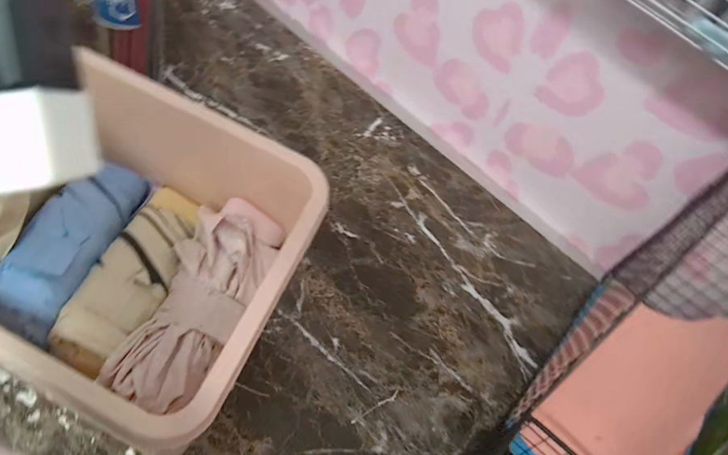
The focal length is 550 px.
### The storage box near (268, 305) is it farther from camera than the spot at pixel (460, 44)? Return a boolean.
false

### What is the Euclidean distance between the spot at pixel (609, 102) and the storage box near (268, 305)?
Best guess: 16.2 inches.

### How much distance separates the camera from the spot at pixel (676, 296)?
Looks like 23.1 inches.

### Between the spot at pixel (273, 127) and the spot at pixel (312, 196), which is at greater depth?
The spot at pixel (273, 127) is the more distant one.

